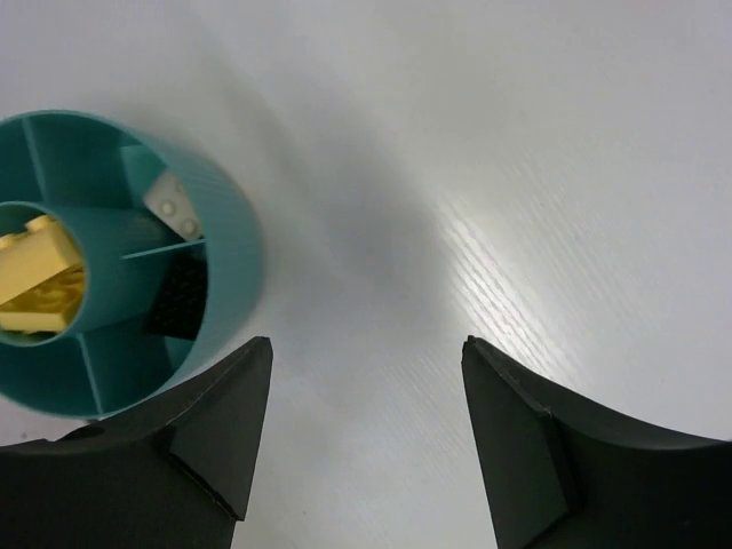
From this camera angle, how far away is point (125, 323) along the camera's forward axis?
24.6 cm

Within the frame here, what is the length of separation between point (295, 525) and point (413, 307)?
7.06 inches

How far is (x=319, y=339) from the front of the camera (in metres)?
0.30

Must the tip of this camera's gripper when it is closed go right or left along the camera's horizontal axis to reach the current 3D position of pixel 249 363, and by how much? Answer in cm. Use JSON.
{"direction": "left", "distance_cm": 3.0}

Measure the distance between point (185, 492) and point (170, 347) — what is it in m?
0.22

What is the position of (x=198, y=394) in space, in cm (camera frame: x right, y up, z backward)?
(-3.7, -2.4, -9.5)

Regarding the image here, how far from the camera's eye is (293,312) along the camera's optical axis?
302 millimetres

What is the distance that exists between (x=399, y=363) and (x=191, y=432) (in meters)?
0.23

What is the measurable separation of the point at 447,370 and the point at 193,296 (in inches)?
6.46

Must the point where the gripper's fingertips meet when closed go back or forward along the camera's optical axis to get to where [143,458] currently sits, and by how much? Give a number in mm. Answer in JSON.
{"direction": "back", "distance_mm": 84}

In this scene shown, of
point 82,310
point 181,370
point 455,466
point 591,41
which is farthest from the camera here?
point 455,466

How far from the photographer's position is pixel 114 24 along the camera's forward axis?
29.1cm

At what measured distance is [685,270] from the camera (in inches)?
10.95

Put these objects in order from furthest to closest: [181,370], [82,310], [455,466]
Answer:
[455,466]
[181,370]
[82,310]

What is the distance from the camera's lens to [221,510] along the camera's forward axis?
9.7cm

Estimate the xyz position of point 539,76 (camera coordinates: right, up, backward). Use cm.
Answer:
(10.1, 12.5, -27.3)

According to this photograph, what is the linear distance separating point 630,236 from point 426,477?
207mm

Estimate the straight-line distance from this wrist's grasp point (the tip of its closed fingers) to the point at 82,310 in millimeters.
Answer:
127

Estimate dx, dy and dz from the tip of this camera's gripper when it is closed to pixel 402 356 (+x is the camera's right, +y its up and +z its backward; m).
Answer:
(0.021, -0.029, -0.150)

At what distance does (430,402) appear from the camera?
0.30m

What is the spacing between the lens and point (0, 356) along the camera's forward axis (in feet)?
0.77

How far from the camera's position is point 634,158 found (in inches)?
10.78

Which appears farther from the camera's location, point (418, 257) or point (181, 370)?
point (418, 257)

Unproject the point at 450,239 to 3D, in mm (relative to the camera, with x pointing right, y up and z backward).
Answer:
(48, 26, -288)

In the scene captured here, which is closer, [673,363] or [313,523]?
[673,363]

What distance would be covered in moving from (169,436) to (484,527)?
0.30 m
